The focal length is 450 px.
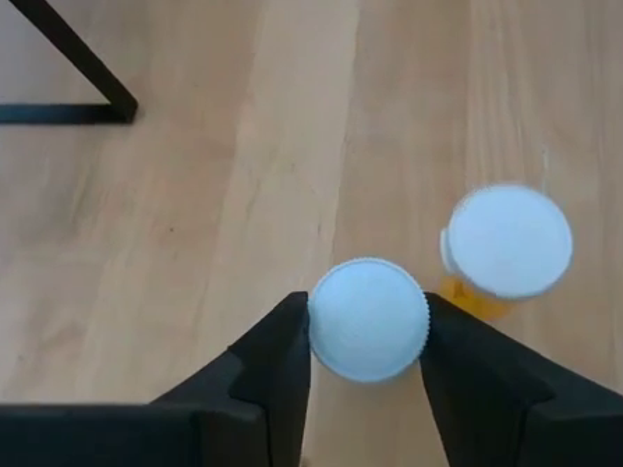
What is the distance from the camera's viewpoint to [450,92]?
18.1 cm

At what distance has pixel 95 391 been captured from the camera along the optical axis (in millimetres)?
165

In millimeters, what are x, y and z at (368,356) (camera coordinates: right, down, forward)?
(11, 24, 88)

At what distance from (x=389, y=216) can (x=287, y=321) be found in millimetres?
89

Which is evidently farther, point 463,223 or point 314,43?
point 314,43

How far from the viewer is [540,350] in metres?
0.142

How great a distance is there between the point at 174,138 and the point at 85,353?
9.5 centimetres

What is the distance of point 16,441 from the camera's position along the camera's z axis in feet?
0.116

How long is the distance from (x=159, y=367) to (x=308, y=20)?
16.3cm

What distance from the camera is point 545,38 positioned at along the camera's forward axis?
182 millimetres

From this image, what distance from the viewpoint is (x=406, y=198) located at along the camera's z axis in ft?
0.553

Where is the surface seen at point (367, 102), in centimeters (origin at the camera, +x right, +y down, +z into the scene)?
(2.3, -5.4, 18.7)

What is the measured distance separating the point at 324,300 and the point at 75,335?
12.6 centimetres

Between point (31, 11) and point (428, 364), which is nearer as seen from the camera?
point (428, 364)

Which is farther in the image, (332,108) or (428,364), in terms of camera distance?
(332,108)

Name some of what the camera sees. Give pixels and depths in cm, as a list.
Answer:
- pale blue bottle (368, 318): 9.0 cm

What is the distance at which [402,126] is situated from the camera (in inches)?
7.09

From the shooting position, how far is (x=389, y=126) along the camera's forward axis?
0.594 feet
